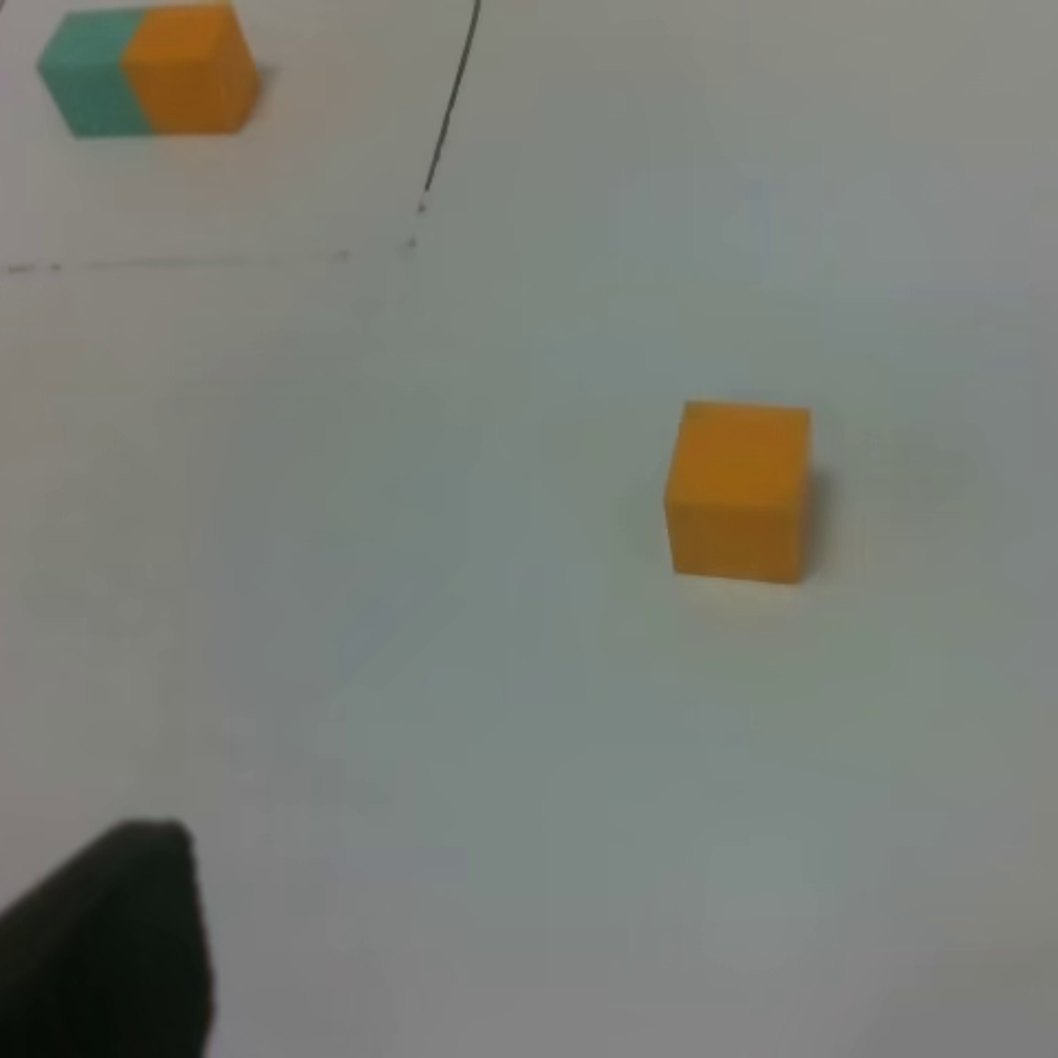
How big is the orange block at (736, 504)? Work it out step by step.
Physical size ~ 5.3 cm
Edge pixels: (732, 576), (742, 407)
Apparent size = sqrt((742 - 732)**2 + (576 - 407)**2) = 169 px
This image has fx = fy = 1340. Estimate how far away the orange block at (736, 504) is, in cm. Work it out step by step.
Distance from the camera = focal length * physical size / apparent size = 1340 * 5.3 / 169 = 42.0 cm
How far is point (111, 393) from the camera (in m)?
0.502
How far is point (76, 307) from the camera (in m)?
0.534
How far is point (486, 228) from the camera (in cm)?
54.2
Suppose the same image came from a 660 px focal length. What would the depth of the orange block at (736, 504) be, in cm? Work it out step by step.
Distance from the camera = focal length * physical size / apparent size = 660 * 5.3 / 169 = 20.7 cm
